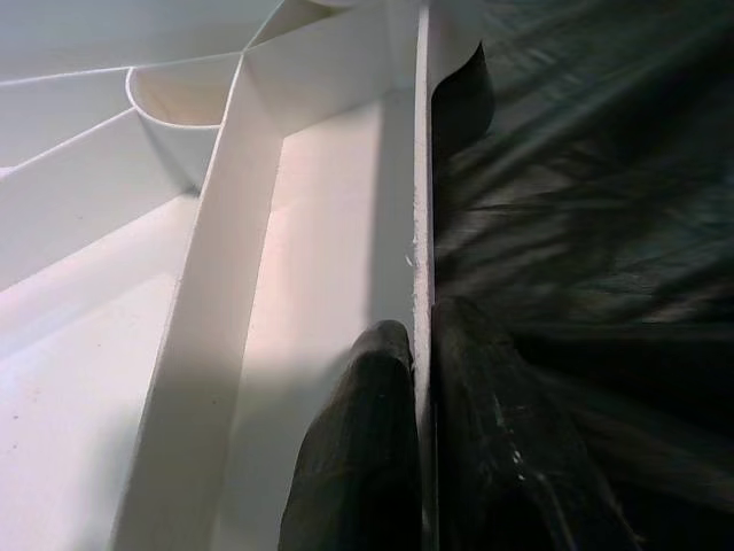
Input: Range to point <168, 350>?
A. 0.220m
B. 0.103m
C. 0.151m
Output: B.
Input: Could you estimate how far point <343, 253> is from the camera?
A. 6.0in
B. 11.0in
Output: A.
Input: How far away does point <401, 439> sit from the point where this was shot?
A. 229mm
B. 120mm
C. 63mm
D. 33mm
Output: C.
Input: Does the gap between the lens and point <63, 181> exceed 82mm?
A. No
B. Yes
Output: B.
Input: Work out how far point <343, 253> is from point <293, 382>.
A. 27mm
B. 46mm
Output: B.
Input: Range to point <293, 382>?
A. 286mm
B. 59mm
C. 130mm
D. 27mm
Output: C.
